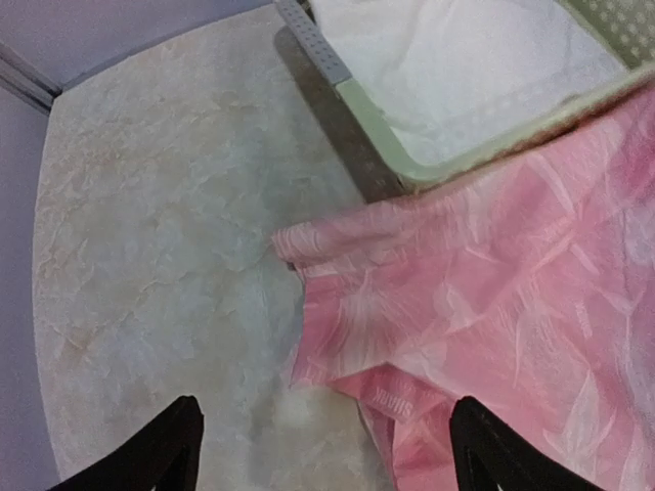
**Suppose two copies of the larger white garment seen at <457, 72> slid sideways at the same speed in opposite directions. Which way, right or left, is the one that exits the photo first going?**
Right

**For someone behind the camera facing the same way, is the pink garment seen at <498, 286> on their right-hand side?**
Yes

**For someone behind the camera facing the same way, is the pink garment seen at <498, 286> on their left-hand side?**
No

